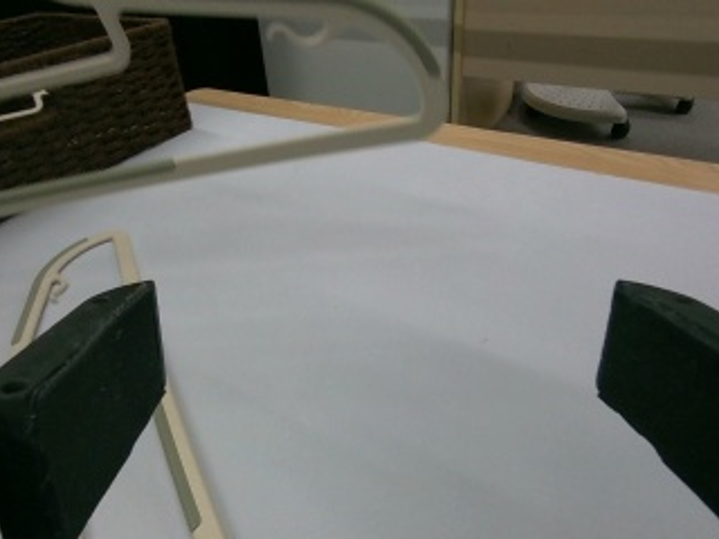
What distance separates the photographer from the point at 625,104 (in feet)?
6.454

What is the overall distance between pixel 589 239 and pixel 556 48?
120.5 cm

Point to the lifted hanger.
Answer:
(198, 162)

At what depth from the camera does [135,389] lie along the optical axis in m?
0.081

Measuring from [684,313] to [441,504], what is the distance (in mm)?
158

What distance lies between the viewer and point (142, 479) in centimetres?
22.6

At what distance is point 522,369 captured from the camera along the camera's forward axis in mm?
261

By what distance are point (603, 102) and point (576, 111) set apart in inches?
3.92

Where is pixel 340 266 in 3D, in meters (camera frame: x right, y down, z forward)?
(-0.014, -0.002, 0.342)

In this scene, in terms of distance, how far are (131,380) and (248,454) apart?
6.67 inches

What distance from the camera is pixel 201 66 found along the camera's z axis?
1.440m

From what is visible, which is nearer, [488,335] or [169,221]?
[488,335]

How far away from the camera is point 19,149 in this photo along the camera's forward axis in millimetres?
416

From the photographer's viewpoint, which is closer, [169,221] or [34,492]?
[34,492]

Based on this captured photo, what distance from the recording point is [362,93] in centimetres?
164.5

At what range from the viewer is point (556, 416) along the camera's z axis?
0.238 m

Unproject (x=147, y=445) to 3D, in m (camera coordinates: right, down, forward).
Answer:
(-0.107, 0.089, 0.240)

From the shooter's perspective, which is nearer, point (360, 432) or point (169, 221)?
point (360, 432)
